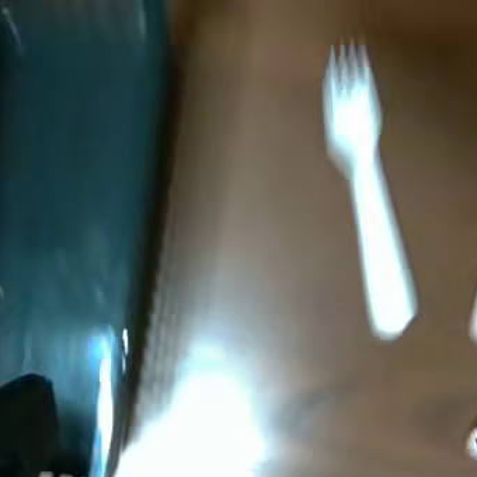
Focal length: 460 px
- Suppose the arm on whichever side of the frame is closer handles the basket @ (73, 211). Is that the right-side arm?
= no
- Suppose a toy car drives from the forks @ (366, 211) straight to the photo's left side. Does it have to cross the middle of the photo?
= yes
